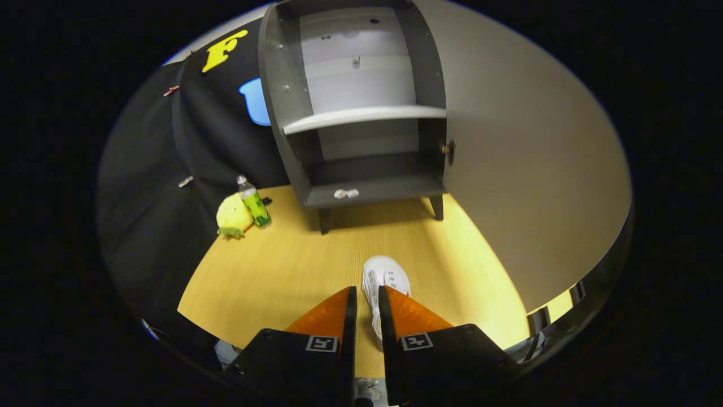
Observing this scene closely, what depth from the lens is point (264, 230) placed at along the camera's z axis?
53.5 centimetres

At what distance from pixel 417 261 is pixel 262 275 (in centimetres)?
38.3

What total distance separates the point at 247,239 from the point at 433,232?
22.18 inches

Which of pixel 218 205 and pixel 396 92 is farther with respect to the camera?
pixel 218 205

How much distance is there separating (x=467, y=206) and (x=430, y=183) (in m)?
0.139

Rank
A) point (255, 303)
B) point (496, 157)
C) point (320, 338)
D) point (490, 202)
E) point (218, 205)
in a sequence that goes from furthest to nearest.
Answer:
point (218, 205) > point (255, 303) > point (490, 202) > point (496, 157) > point (320, 338)

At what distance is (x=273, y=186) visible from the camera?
0.771 m

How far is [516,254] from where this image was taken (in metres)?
0.169

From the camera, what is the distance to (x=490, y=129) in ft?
0.599

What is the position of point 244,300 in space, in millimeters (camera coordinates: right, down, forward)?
(-297, 250, 328)

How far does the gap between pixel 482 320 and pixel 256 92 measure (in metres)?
1.014

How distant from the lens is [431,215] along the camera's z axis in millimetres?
500

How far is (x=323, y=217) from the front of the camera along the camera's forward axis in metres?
0.474

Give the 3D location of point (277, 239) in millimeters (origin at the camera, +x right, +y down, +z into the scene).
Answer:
(-265, 96, 498)

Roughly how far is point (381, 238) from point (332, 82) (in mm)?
563

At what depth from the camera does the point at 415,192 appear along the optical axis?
397mm

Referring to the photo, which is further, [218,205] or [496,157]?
[218,205]

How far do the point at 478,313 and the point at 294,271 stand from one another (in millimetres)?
419

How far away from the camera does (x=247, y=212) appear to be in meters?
0.516

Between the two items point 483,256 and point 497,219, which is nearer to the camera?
point 497,219

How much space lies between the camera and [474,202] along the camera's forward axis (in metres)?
0.274

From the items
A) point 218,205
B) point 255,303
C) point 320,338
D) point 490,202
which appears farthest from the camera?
point 218,205

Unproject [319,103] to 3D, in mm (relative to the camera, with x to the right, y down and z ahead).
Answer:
(-153, -400, 493)
